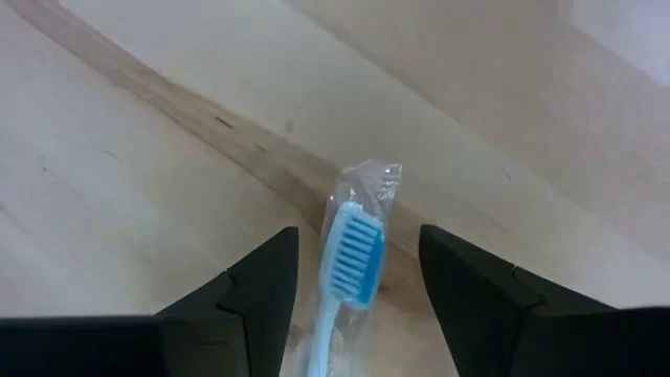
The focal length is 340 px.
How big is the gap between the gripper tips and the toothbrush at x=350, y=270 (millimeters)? The toothbrush at x=350, y=270 is 10 millimeters away.
